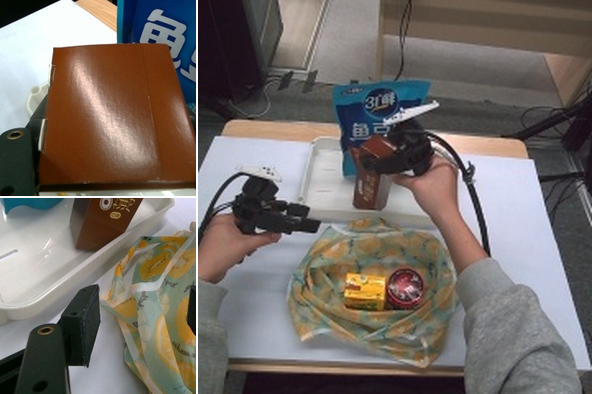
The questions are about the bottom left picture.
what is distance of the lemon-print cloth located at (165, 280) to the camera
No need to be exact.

18 cm

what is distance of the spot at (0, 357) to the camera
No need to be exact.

16 cm

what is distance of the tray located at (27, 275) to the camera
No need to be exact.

19 cm

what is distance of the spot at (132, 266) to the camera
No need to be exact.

23 cm

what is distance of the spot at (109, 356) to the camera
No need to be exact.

18 cm

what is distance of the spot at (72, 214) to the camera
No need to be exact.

22 cm

